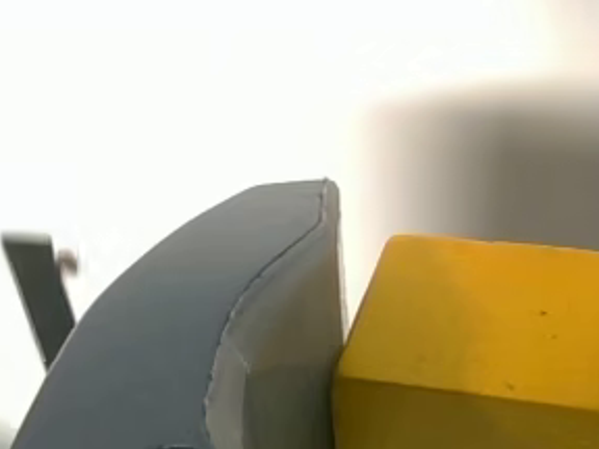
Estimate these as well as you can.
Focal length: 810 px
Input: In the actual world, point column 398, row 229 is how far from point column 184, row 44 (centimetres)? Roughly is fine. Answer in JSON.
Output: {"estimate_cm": 8}
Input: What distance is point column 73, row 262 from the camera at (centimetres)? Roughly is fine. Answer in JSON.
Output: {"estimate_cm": 27}
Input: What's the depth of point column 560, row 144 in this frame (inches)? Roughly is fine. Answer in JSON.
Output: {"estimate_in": 8}
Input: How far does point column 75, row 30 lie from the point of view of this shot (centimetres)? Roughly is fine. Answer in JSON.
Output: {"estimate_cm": 23}
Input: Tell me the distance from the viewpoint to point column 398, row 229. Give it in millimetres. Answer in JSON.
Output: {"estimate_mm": 232}
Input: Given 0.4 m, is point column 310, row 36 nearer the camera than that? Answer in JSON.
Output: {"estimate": true}
